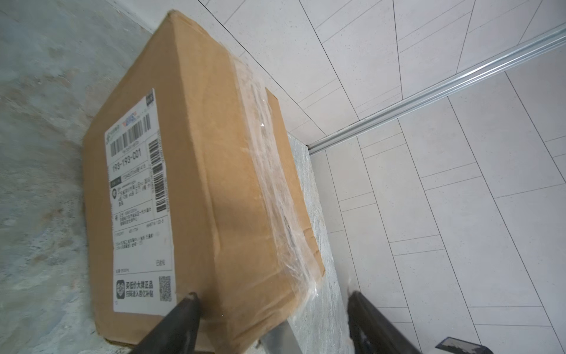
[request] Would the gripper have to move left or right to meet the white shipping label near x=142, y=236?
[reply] Measured against the claw, the white shipping label near x=142, y=236 lies left.
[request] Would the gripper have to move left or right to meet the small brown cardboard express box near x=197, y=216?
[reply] Measured against the claw, the small brown cardboard express box near x=197, y=216 lies left.
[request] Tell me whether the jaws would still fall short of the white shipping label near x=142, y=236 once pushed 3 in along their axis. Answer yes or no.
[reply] no
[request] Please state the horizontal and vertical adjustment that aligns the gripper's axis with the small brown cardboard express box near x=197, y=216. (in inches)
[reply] Aligning the claw with the small brown cardboard express box near x=197, y=216 in the tool frame takes 1.5 in left and 1.2 in up.
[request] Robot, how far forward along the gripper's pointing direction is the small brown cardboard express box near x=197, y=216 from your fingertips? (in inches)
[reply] For the fingertips to be even with the small brown cardboard express box near x=197, y=216, the arm must advance 0.9 in.
